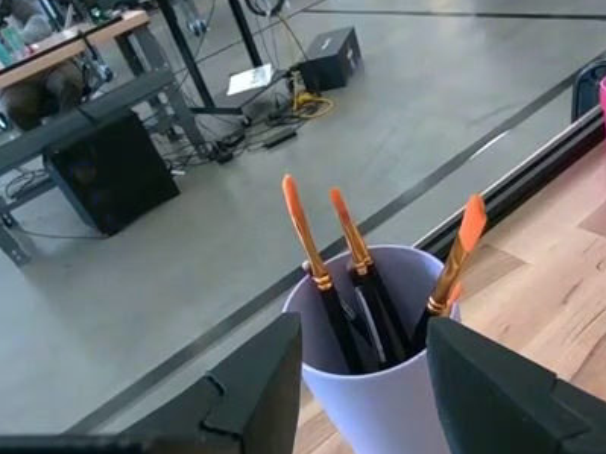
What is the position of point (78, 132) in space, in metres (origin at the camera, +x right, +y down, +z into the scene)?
(-1.044, -0.436, 2.340)

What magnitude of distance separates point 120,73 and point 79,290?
1462 millimetres

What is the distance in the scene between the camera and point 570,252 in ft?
1.187

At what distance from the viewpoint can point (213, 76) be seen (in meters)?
3.633

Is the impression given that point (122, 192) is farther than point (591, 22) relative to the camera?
No

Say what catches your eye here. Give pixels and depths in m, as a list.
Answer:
- lilac cup (385,374): 0.180 m

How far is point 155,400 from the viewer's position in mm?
1547

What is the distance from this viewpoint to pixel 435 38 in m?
3.260

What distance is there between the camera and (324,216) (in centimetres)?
205.3

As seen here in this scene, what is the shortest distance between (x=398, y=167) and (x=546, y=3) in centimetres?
192.0

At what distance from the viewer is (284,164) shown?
8.313 feet

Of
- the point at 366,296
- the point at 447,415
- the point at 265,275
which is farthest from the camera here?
the point at 265,275

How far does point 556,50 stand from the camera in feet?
8.452

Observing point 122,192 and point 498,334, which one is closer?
point 498,334

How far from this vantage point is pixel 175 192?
2.621 meters

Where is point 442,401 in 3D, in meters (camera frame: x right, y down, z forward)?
(0.027, 0.034, 0.092)

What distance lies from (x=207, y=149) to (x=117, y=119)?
0.631 metres

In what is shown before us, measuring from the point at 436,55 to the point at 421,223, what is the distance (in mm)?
1661
